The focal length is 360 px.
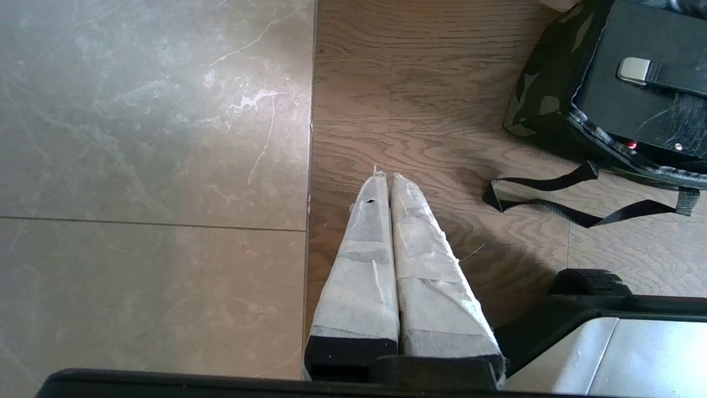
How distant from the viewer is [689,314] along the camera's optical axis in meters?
0.350

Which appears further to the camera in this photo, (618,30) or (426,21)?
(426,21)

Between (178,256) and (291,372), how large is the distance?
275mm

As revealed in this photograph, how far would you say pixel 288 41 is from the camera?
1.946 ft

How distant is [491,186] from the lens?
23.22 inches

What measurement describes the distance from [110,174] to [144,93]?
14.9 centimetres

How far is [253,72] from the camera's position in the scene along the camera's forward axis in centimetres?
59.5

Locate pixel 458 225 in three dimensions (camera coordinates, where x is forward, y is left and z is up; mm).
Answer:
(597, -170, -31)

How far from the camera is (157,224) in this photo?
0.602 meters

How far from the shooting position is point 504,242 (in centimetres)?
59.6

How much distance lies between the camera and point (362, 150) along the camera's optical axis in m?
0.597

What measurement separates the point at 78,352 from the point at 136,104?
1.470ft

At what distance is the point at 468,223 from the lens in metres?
0.597

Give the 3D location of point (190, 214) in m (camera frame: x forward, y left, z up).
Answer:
(0.600, 0.282, -0.012)

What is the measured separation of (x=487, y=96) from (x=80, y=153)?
697 mm

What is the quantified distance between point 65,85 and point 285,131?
1.275 feet

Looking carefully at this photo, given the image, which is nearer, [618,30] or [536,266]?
[618,30]

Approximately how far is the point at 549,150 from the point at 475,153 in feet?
0.378

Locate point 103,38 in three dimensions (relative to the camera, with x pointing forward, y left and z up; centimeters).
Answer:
(59.7, 43.2, 28.8)

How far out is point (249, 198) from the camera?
1.961 feet
